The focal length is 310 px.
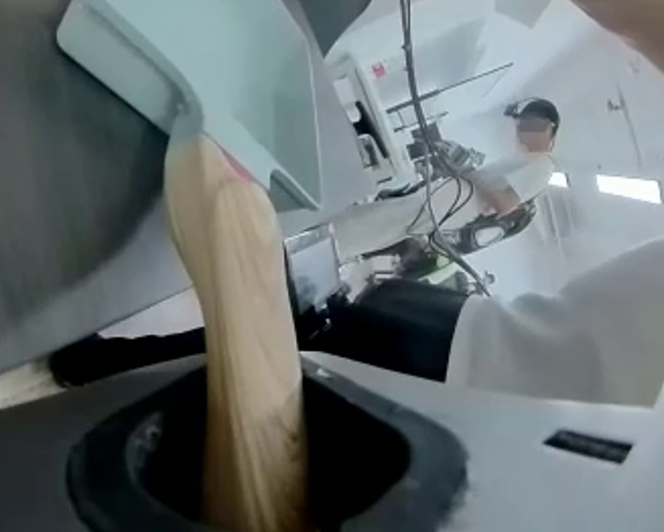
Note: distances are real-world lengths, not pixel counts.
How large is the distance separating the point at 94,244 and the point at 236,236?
0.046 metres

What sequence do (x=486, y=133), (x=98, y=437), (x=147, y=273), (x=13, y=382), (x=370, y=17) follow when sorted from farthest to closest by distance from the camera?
(x=486, y=133) > (x=370, y=17) > (x=13, y=382) > (x=147, y=273) > (x=98, y=437)

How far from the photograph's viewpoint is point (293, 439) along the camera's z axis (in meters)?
0.079

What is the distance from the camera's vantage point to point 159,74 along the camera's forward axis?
8.9 cm

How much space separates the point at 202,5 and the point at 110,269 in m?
0.193

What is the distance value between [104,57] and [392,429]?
0.150 metres

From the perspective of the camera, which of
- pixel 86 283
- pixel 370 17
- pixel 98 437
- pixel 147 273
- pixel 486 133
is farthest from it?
pixel 486 133

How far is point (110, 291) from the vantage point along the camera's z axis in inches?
3.18

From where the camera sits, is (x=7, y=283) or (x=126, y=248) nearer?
(x=7, y=283)

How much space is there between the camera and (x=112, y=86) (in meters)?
0.083

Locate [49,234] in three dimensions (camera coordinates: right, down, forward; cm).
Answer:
(-7.7, -0.5, 6.2)

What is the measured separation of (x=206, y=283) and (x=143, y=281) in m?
0.032

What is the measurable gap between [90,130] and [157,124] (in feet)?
0.093

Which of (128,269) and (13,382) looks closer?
(128,269)

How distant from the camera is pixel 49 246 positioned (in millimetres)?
62

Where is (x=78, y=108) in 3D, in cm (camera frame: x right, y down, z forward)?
(-8.4, -5.1, 7.1)

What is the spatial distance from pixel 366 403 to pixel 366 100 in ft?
4.356

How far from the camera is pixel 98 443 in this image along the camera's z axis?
49mm

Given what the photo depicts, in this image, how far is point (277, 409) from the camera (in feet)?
0.258

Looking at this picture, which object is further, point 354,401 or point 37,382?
point 37,382

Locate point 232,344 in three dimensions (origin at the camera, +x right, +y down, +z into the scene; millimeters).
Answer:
(-25, 21, 79)

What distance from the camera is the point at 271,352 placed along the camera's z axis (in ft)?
0.274

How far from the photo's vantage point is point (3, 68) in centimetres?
4.4
